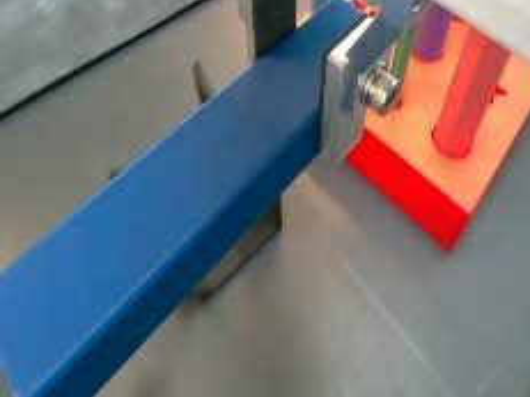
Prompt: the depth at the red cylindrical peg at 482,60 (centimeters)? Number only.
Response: 24.9

